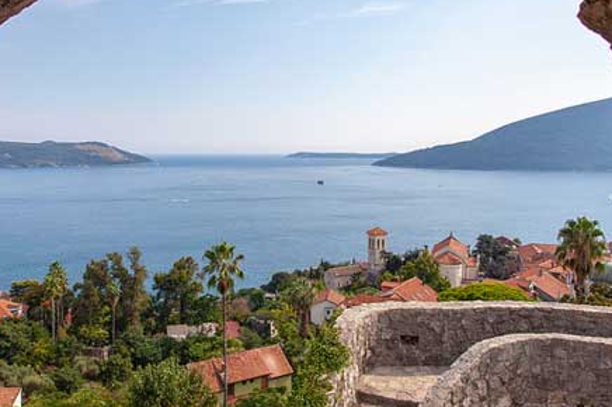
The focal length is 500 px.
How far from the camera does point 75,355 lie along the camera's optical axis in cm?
3989

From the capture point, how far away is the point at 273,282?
67030 mm

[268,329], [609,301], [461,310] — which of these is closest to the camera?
[461,310]

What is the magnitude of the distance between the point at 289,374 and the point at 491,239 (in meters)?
43.6

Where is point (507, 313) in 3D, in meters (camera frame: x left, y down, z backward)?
(-3.62, 1.97, -9.41)

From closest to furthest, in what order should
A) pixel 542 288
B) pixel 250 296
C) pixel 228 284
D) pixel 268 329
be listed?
pixel 228 284 < pixel 542 288 < pixel 268 329 < pixel 250 296

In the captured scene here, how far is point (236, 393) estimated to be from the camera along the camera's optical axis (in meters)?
32.3

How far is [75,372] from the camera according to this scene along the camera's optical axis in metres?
34.7

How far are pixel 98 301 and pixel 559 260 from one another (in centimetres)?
4093

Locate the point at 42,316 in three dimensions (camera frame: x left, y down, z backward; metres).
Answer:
(25.89, 11.08, -48.23)

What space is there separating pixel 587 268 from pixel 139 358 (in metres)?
31.9

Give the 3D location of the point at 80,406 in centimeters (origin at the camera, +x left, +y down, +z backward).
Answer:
(883, 791, -1949)

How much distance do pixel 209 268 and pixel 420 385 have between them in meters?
17.4

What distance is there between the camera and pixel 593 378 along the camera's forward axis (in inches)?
298

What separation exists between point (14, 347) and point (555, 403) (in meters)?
41.4

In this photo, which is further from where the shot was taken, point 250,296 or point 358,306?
point 250,296

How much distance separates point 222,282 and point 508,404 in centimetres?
1846

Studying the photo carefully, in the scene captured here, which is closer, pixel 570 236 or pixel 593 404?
pixel 593 404

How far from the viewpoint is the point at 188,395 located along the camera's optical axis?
17.9 meters

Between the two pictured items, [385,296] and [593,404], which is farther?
[385,296]

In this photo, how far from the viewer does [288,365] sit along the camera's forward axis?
35.6 metres

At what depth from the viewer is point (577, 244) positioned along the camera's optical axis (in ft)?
66.9

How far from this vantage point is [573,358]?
24.9 ft
